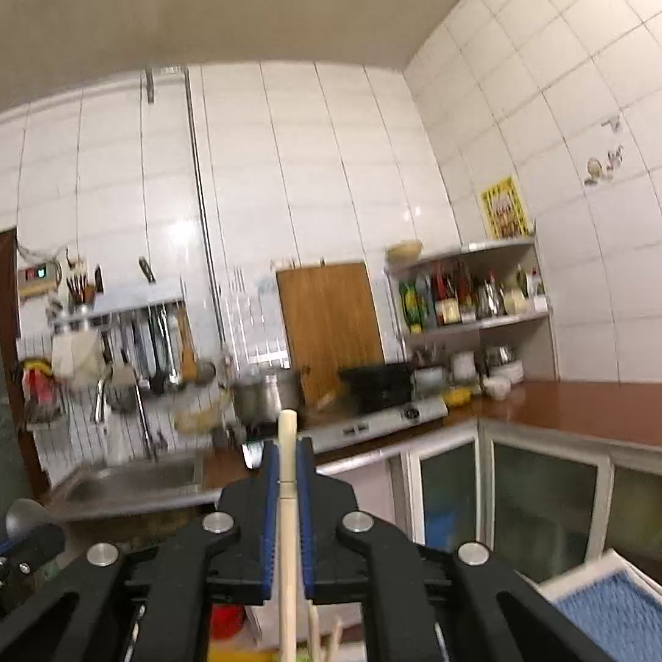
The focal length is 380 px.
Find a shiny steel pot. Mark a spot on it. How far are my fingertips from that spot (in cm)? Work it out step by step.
Where the fingertips would meet: pixel (287, 455), depth: about 12.9 cm
Shiny steel pot: pixel (261, 392), depth: about 121.8 cm
Forward = object depth - fingertip depth = 121.8 - 12.9 = 108.9 cm
Right of the fingertips: about -7.7 cm
Down from the fingertips: about 9.6 cm
Straight-line distance = sqrt(forward^2 + right^2 + down^2) = sqrt(108.9^2 + (-7.7)^2 + 9.6^2) = 109.6 cm
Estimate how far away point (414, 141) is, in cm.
186.2
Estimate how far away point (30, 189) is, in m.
1.40
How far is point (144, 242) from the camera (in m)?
1.53
